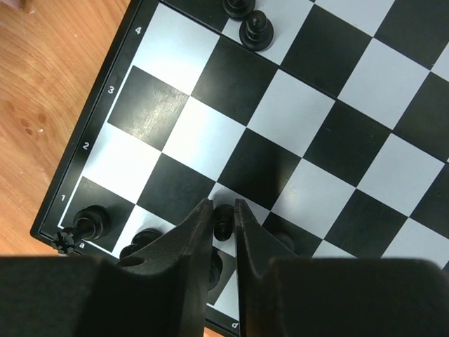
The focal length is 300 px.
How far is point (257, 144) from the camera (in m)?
0.151
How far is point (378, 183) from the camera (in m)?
0.151
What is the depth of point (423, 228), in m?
0.154
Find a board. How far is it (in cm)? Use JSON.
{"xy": [359, 128], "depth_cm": 14.7}
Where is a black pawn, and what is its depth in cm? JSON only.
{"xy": [256, 31], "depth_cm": 13.1}
